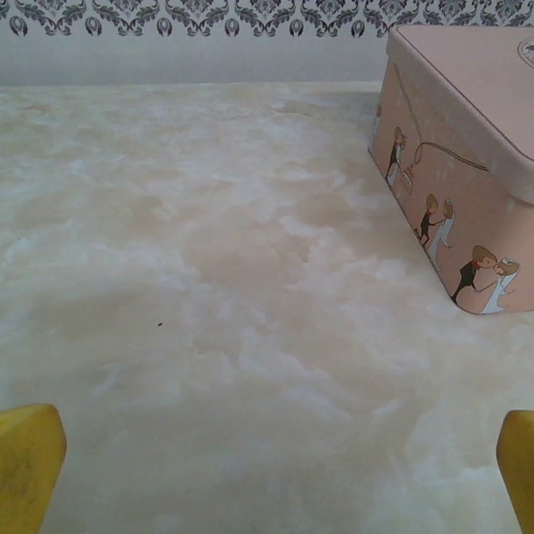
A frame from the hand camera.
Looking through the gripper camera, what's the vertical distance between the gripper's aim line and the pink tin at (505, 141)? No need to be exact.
Up: 41 mm
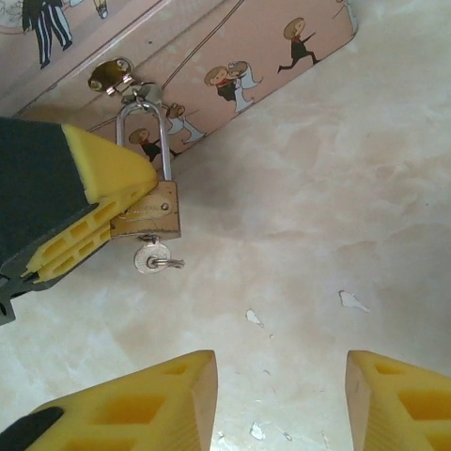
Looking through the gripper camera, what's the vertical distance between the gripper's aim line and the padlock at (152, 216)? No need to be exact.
Up: 6 mm
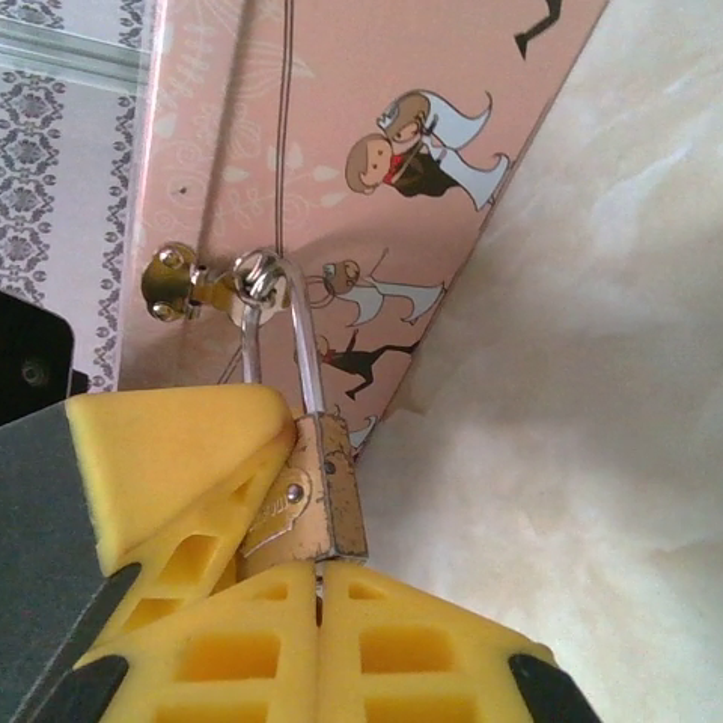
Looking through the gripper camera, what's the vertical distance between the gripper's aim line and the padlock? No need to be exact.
Up: 6 mm
